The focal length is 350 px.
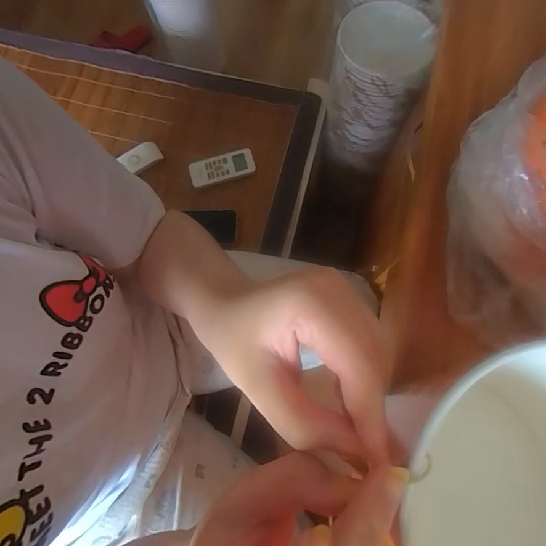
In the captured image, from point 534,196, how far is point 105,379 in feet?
1.224

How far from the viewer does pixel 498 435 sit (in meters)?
0.267

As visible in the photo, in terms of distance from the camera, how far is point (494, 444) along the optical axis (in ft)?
0.875

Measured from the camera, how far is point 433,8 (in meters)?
0.588

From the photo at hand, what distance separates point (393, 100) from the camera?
61.2cm

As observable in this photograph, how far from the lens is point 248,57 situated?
62.78 inches

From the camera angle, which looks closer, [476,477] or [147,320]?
[476,477]

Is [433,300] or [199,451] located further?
[199,451]

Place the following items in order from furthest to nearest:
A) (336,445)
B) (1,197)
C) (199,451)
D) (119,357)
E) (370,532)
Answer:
(199,451)
(119,357)
(1,197)
(336,445)
(370,532)

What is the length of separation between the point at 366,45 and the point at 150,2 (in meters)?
0.681

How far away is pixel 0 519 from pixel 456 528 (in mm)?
317

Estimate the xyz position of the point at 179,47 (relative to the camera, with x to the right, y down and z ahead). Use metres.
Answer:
(-0.415, -0.998, 1.528)

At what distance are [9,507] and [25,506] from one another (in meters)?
0.012

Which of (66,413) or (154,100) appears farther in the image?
(154,100)

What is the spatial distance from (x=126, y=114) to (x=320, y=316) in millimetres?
776

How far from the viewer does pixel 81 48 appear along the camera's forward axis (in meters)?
0.803

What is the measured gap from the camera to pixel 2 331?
0.229 m

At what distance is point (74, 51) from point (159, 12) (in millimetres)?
284

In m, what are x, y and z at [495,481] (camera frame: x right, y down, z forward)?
(0.166, 0.156, 0.258)

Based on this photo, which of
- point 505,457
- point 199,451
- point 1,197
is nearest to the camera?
point 1,197

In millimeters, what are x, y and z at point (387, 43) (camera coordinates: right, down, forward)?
(194, -389, 585)

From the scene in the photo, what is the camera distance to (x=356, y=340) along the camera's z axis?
0.148 m

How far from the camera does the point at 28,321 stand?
0.792 ft
